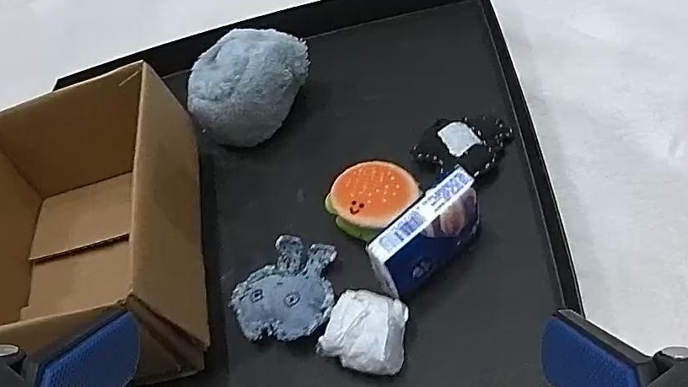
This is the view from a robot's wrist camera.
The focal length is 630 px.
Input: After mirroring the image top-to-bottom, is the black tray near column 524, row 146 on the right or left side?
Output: right
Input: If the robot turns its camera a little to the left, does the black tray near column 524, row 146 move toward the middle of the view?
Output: no
